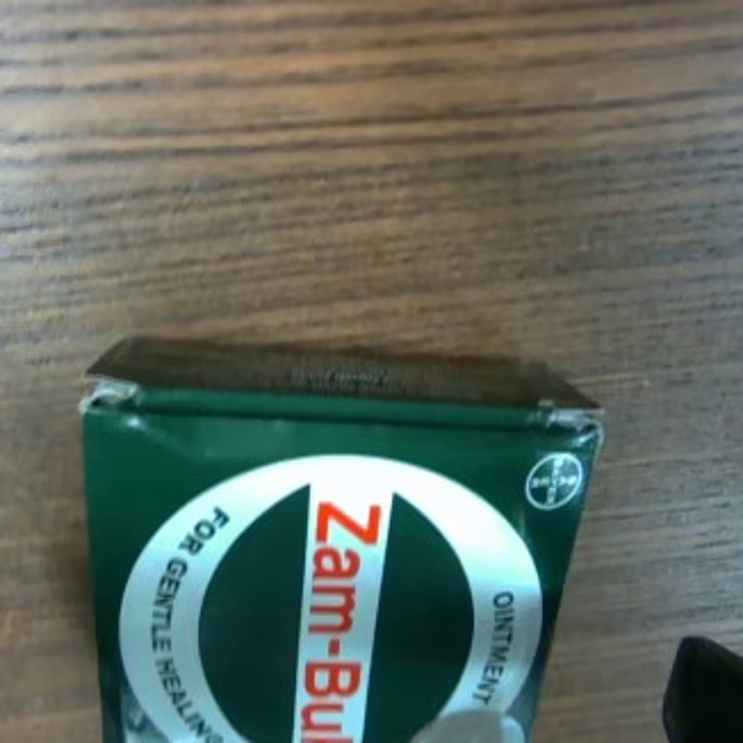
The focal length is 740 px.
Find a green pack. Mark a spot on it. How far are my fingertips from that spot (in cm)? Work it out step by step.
Where the fingertips would meet: pixel (309, 673), depth: about 9.5 cm
Green pack: pixel (338, 493), depth: about 8.8 cm
Ahead = object depth - fingertip depth = 8.8 - 9.5 = -0.7 cm
Right of the fingertips: about 0.4 cm
Down from the fingertips: about -2.4 cm
Straight-line distance = sqrt(ahead^2 + right^2 + down^2) = sqrt((-0.7)^2 + 0.4^2 + (-2.4)^2) = 2.5 cm
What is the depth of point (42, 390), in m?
0.11
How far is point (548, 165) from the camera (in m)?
0.10
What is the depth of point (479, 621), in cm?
9.6
